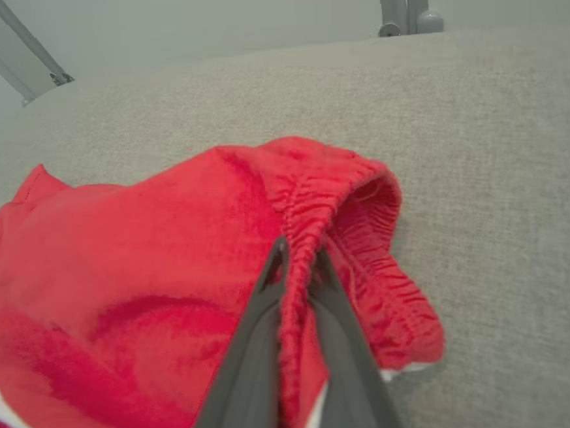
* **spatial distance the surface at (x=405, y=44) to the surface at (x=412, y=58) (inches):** 0.9
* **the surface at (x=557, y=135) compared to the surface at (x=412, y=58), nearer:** surface at (x=557, y=135)
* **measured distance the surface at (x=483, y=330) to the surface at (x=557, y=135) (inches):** 4.0
